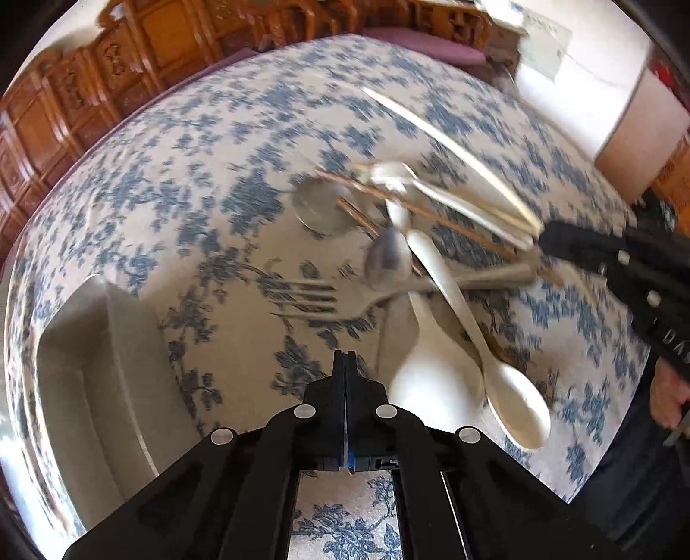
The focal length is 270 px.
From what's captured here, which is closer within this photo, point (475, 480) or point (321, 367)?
point (475, 480)

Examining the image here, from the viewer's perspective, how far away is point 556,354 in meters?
0.139

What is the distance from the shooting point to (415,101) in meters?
0.253

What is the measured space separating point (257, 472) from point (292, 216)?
0.555ft

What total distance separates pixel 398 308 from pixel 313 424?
9.8 cm

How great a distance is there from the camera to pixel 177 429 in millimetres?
110

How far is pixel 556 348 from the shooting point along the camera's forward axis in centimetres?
14.0

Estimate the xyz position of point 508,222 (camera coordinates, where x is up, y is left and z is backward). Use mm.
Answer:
(57, -131, -178)

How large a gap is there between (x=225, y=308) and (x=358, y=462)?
0.436 ft

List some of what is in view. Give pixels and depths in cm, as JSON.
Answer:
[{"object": "table", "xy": [242, 141], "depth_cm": 23.1}]

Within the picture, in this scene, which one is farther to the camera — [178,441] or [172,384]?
[172,384]

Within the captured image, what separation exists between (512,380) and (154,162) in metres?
0.413

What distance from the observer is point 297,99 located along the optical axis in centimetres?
26.3

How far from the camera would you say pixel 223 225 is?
0.615ft

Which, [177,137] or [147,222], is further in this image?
[177,137]

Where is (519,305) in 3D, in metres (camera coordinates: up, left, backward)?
(-0.008, -0.120, -0.154)

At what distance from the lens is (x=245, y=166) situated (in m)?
0.214

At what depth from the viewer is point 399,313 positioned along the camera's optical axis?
15.6 centimetres
